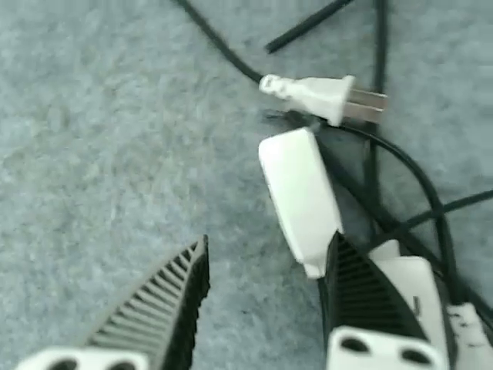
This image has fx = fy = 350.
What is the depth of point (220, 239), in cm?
15.4
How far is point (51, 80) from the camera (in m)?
0.173
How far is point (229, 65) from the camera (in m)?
0.165
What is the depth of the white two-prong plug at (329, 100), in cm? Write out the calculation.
Actual size ≈ 4.3 cm
Opposite edges: (282, 100), (386, 102)
Size in the image = √((386 − 282)² + (102 − 100)²) = 104 px
Depth = focal length × actual size / size in the image = 350 × 4.3 / 104 = 14.5 cm
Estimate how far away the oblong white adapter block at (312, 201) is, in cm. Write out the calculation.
Actual size ≈ 2.2 cm
Opposite edges: (277, 213), (334, 194)
Size in the image = √((334 − 277)² + (213 − 194)²) = 60 px
Depth = focal length × actual size / size in the image = 350 × 2.2 / 60 = 12.8 cm
